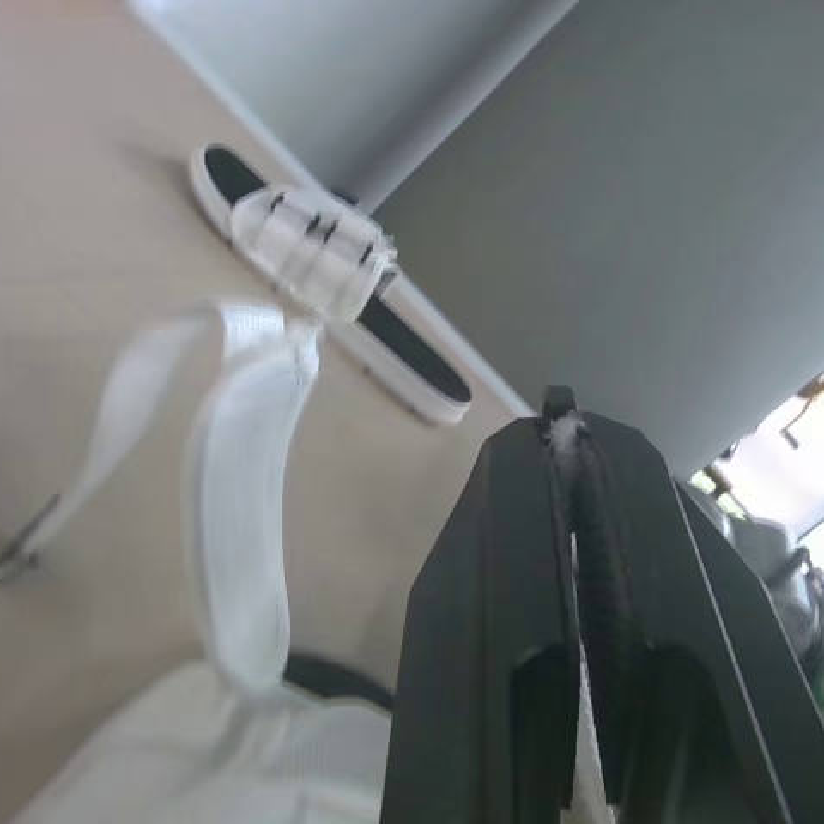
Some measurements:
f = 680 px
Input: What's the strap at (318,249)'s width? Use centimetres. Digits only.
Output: 10.1
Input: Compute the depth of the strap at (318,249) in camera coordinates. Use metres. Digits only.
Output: 0.451
